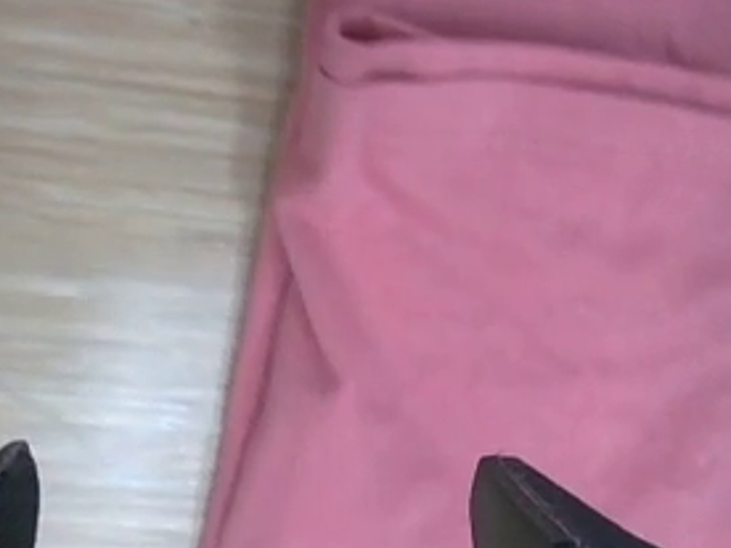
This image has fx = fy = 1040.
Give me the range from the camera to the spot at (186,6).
28.4 centimetres
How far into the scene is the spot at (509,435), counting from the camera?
30.8 centimetres
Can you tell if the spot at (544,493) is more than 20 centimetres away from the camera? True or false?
false
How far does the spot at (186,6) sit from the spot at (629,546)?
21.8 centimetres
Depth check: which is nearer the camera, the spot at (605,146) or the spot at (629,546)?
the spot at (629,546)
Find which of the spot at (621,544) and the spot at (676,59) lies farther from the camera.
the spot at (676,59)
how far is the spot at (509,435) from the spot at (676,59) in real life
12.3 centimetres
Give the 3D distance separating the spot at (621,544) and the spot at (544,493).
1.9 centimetres
